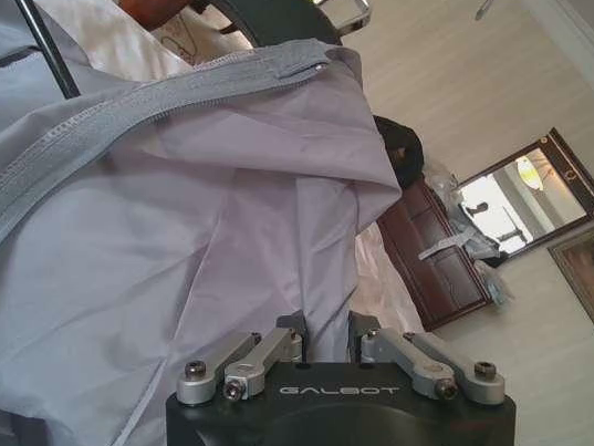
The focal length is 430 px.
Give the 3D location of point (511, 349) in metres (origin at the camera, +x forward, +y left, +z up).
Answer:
(3.160, -1.592, -0.937)

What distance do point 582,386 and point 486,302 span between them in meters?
0.951

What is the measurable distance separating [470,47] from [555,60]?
681 millimetres

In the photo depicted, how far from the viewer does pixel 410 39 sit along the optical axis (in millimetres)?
3952

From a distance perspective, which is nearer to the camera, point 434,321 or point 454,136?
point 434,321

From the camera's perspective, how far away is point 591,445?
2856 millimetres

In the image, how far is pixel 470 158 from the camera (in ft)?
11.616

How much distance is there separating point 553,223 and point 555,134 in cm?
68.2

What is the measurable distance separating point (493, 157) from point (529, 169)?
29.0cm

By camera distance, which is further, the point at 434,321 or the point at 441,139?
the point at 441,139

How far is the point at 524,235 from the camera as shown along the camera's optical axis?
3.225 m

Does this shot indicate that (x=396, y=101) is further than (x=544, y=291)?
Yes

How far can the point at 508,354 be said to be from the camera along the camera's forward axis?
3165mm

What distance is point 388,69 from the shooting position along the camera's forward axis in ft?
13.085

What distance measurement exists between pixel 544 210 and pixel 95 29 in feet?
11.105

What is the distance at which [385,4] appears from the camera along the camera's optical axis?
4127 mm

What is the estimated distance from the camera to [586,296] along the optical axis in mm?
3014

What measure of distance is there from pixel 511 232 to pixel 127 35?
3.251 metres

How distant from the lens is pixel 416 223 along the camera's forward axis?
123.66 inches

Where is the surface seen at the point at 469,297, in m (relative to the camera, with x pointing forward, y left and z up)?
(2.895, -1.166, -0.501)

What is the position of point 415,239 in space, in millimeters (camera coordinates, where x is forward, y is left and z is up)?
(3122, -857, -120)
